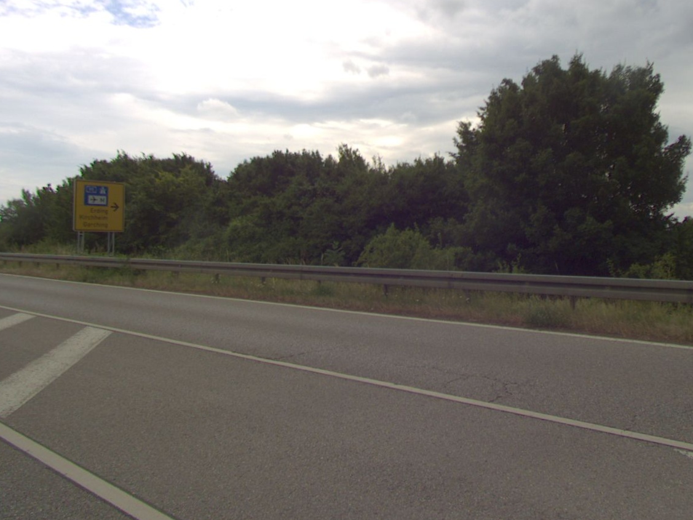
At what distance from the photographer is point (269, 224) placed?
3117 centimetres

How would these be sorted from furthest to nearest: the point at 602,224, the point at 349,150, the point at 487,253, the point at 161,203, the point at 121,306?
the point at 161,203, the point at 349,150, the point at 487,253, the point at 602,224, the point at 121,306

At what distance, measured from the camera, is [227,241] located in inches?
1199

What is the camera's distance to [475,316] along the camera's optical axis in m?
10.0

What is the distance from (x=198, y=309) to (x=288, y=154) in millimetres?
26548

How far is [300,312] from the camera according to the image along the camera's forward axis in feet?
38.4

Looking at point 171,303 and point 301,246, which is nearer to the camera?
point 171,303

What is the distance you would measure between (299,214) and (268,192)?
5.89 m

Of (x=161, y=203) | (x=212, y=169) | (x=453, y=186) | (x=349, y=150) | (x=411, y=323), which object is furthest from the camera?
(x=212, y=169)

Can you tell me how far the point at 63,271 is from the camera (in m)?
22.3

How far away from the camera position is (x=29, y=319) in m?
11.6

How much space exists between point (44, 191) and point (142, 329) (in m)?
48.4

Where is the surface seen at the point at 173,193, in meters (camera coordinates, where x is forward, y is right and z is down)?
(36.88, -10.21, -3.86)

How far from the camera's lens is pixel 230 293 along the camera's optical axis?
48.3ft

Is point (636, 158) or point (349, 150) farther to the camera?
point (349, 150)

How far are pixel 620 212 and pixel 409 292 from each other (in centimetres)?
917

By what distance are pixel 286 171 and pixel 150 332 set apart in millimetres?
25758

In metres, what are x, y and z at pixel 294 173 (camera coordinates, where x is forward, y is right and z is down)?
(34.62, -2.92, -4.77)

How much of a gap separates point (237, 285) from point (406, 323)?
6651 millimetres

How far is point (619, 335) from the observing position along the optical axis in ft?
26.9

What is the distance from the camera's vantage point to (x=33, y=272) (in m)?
24.3

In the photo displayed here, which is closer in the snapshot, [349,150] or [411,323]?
[411,323]

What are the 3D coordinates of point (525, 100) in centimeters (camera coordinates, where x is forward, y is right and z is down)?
(2011, 604, -523)
